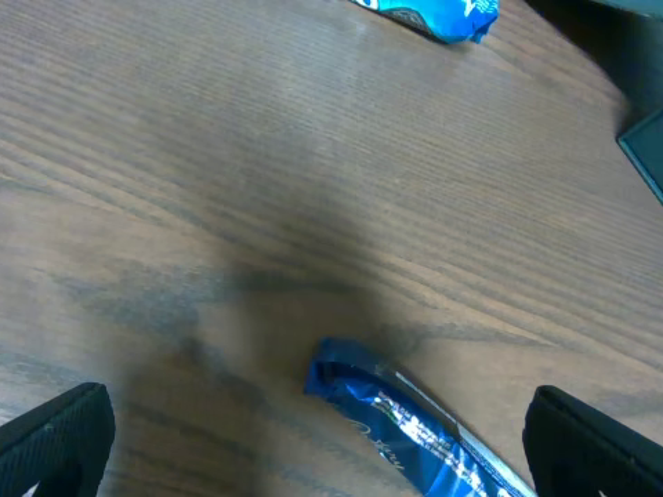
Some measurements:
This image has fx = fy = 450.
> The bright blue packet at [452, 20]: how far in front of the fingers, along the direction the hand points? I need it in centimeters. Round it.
24 cm
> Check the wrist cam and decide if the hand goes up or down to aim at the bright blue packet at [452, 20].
up
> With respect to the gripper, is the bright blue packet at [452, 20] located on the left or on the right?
right
